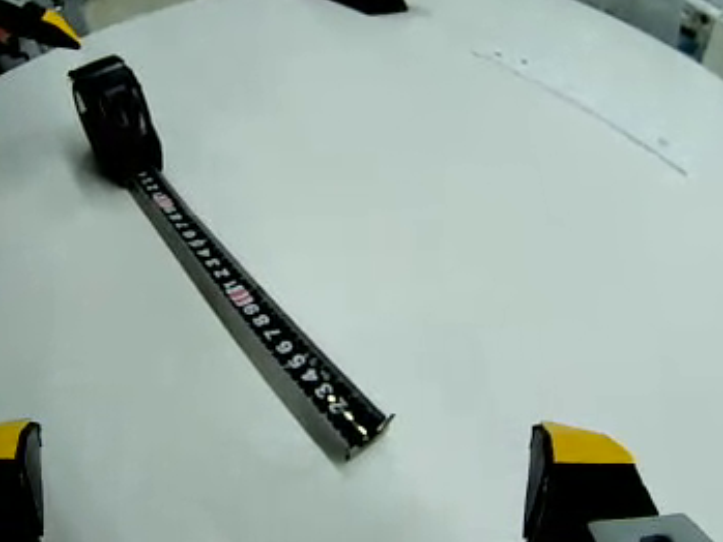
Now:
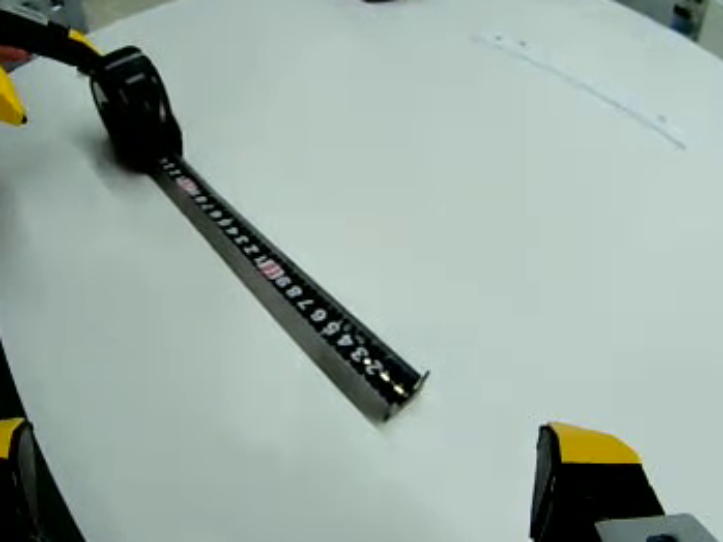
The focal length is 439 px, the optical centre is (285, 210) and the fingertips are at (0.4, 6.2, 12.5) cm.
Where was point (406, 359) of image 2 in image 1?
[370, 398]
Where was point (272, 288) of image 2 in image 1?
[239, 316]
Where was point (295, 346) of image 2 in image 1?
[259, 377]
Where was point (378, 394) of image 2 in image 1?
[339, 434]
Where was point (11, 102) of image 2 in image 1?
out of view
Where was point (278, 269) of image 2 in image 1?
[247, 296]
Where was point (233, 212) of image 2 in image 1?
[206, 232]
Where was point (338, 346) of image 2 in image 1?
[302, 381]
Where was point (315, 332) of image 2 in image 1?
[280, 364]
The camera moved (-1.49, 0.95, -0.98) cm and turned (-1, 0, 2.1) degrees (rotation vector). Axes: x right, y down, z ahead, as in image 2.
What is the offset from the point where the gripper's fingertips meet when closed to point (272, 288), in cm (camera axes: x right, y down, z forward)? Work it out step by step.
Match in image 1: (239, 316)
Lens distortion: small
Corrected for the turn = (239, 316) rotated by (1, 0, -2.1) degrees = (243, 310)
Parallax in x = 243 - 272 = -29 px
Pixels from centre = 243 - 285 = -42 px
Depth = (focal length * move right - pixels from centre * move ahead) / parallax = (439 * (-1.49) - (-42) * (-0.98)) / (-29) = (-654.11 - 41.16) / (-29) = -695.27 / (-29) = 24.0 cm
Right of the camera = (x - centre x) * depth / focal length = (272 - 285) * 24.0 / 439 = -0.7 cm
Down from the camera = (y - centre y) * depth / focal length = (288 - 210) * 24.0 / 439 = 4.3 cm
From the fingertips = (right, down, depth) - fingertips = (-0.7, 4.3, 24.0) - (0.4, 6.2, 12.5) = (-1.1, -1.9, 11.5) cm
Between the fingers? no
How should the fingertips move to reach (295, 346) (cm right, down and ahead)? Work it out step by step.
Match in image 1: (259, 377)
Lens distortion: small
Corrected for the turn = (259, 377) rotated by (1, 0, -2.1) degrees = (265, 369)
Parallax in x = 265 - 295 = -30 px
Pixels from centre = 265 - 285 = -20 px
Depth = (focal length * move right - pixels from centre * move ahead) / parallax = (439 * (-1.49) - (-20) * (-0.98)) / (-30) = (-654.11 - 19.6) / (-30) = -673.71 / (-30) = 22.5 cm
Right of the camera: about 0.5 cm
Down from the camera: about 7.3 cm
From the fingertips = (right, down, depth) - fingertips = (0.5, 7.3, 22.5) - (0.4, 6.2, 12.5) = (0.1, 1.1, 10.0) cm
Between the fingers? no
